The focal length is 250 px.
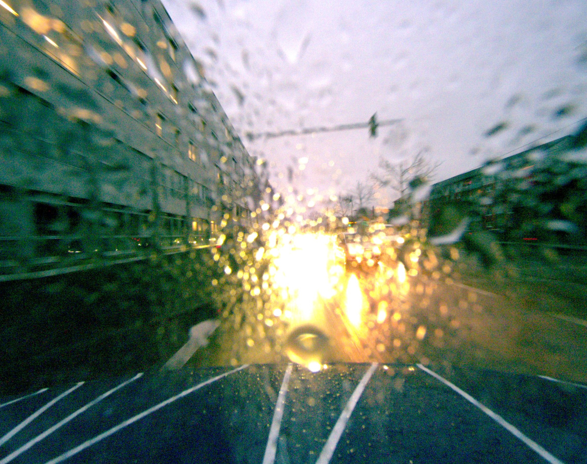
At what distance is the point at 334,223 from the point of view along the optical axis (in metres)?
59.8

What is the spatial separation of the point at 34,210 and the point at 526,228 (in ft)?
61.3

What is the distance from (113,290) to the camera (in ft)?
25.4

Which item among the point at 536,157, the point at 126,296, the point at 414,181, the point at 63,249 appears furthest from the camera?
the point at 536,157

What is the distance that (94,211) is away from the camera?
1174 cm

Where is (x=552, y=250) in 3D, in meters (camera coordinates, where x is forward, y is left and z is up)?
(17.12, -17.56, -1.28)

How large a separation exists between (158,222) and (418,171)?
19.5 metres

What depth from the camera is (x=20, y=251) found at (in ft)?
29.2

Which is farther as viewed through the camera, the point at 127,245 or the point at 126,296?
the point at 127,245

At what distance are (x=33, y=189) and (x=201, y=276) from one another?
22.1ft

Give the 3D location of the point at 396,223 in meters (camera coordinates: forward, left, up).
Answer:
(22.81, -9.29, 0.79)

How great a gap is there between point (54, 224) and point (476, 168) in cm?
1866

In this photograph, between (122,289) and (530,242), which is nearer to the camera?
(122,289)

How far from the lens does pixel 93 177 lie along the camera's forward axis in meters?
11.8

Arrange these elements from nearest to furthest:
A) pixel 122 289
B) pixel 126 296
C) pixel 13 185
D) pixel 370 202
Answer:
pixel 126 296, pixel 122 289, pixel 13 185, pixel 370 202

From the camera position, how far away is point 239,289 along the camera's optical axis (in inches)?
325

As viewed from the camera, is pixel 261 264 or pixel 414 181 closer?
pixel 261 264

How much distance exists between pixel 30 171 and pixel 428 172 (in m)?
22.1

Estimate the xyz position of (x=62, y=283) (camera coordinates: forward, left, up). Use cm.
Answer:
(878, 819, -184)

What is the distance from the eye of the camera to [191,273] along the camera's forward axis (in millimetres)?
10978

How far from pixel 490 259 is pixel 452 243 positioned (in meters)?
17.2

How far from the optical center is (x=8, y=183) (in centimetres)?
837

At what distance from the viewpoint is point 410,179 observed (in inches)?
761
